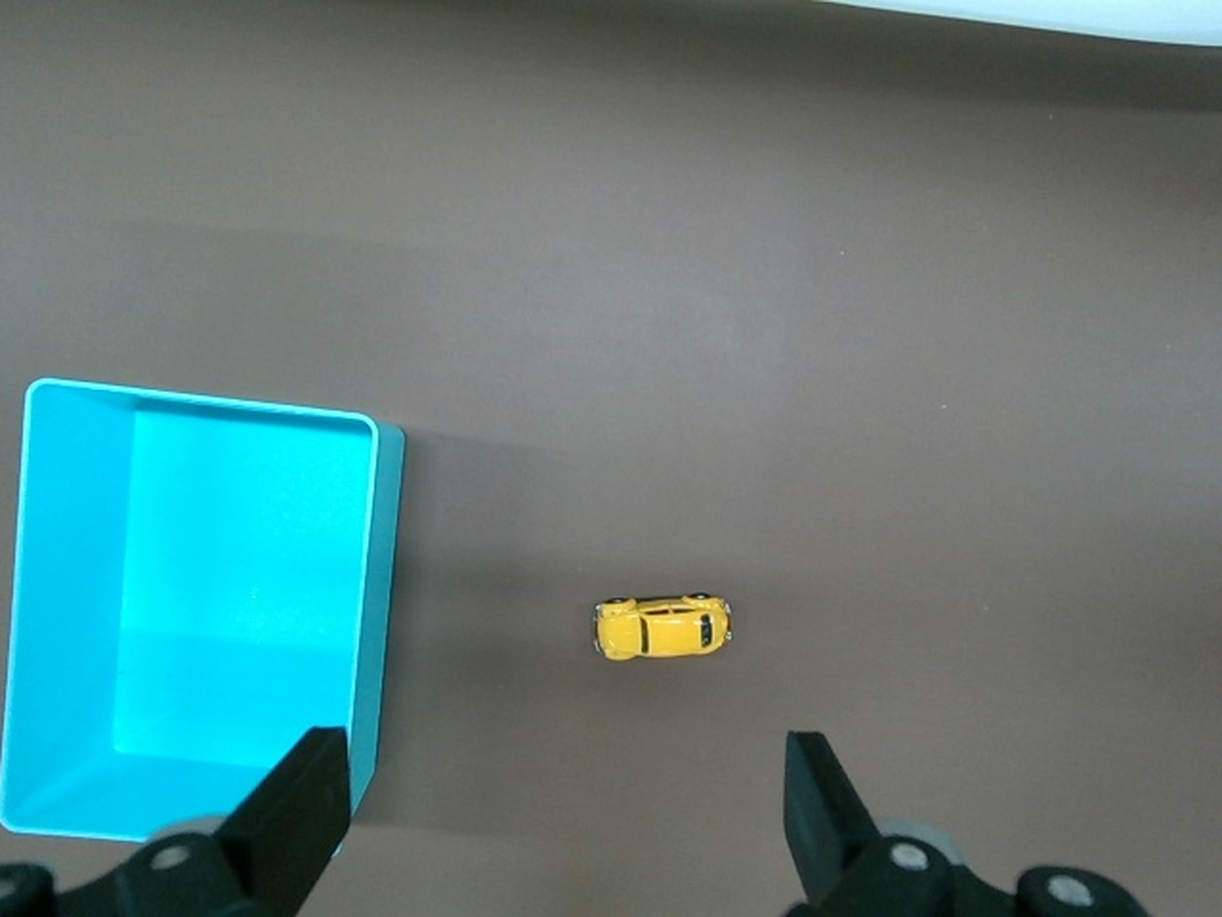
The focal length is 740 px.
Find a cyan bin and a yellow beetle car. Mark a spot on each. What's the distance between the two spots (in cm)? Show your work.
Cyan bin: at (201, 577), depth ≈ 61.1 cm
Yellow beetle car: at (673, 625), depth ≈ 58.3 cm
Offset in the image plane ≈ 39.1 cm
Depth offset = 61.1 - 58.3 = 2.8 cm
Distance = √(offset in the image plane² + depth offset²) = √(39.1² + 2.8²) = 39.2 cm
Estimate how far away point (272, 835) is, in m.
0.117
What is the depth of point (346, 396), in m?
0.606
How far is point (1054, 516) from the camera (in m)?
0.615
